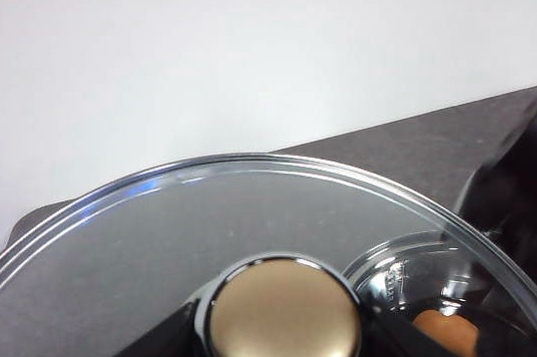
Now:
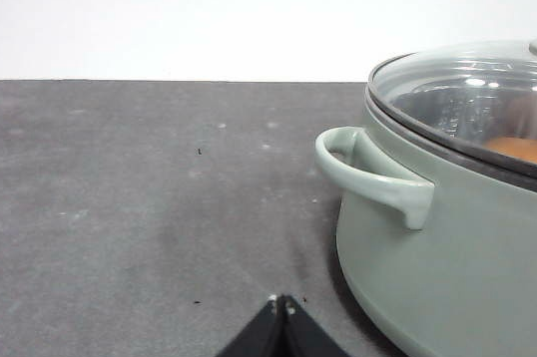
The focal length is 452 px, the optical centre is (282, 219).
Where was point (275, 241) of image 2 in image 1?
out of view
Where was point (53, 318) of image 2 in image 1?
out of view
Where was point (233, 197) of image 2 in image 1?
hidden
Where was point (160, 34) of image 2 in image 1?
[165, 151]
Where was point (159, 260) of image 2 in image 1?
out of view
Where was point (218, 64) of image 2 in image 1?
hidden
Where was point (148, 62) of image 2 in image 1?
hidden
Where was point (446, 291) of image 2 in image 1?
out of view
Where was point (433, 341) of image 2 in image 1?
out of view
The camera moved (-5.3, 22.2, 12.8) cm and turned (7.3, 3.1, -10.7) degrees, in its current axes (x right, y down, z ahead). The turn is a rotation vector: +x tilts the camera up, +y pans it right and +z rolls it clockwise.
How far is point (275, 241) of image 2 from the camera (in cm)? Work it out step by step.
In image 1: out of view, so can't triangulate
Depth ≈ 36.8 cm
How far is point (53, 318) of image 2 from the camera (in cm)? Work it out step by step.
In image 1: out of view, so can't triangulate
Depth ≈ 28.7 cm
